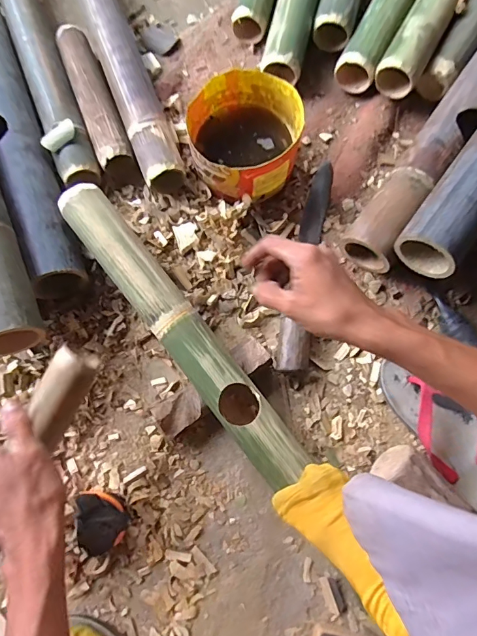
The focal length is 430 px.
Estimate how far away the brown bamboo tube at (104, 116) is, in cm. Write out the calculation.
Edges: (66, 24), (125, 186)
Physical size ≈ 25.2 cm
Size in pixels = √((125 - 66)² + (186 - 24)²) = 172 px
Distance = focal length · physical size / size in pixels = 430 · 25.2 / 172 = 63.0 cm
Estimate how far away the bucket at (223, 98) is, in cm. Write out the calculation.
Edges: (236, 68), (236, 199)
Physical size ≈ 18.3 cm
Size in pixels = 199 - 68 = 131 px
Distance = focal length · physical size / size in pixels = 430 · 18.3 / 131 = 60.1 cm
